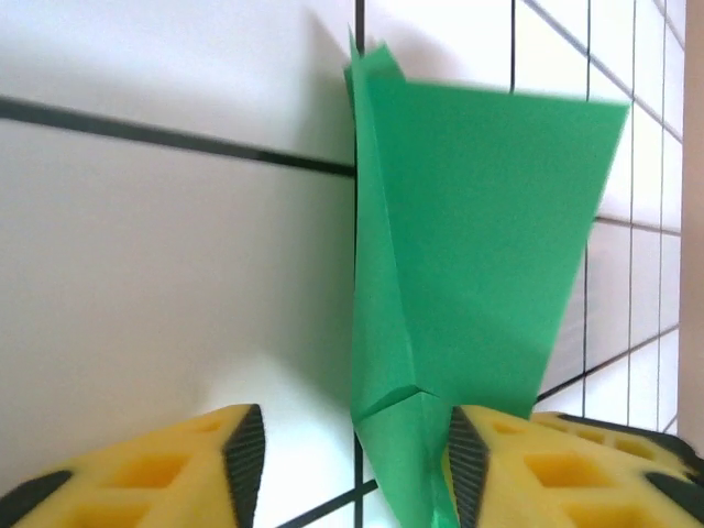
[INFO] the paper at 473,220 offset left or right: 3.3 centimetres right
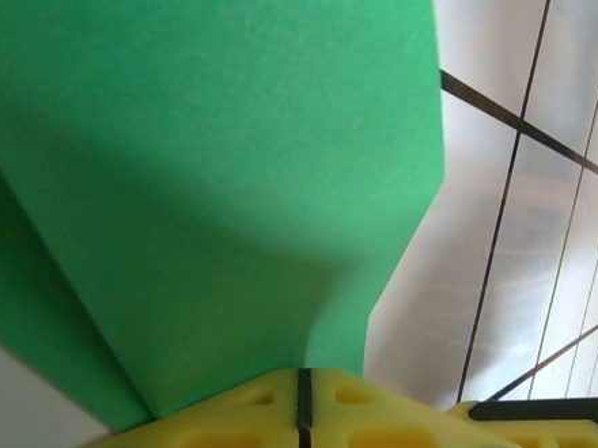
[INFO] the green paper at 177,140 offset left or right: 1.5 centimetres left
